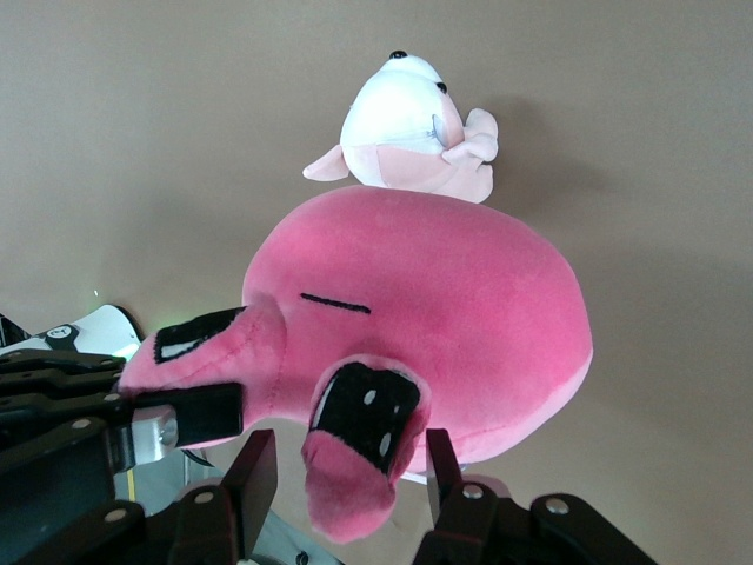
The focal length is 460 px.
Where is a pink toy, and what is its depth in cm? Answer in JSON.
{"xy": [404, 312], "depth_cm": 18.2}
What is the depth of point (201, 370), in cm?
18.0
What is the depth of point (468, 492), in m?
0.113
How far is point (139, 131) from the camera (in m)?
0.750
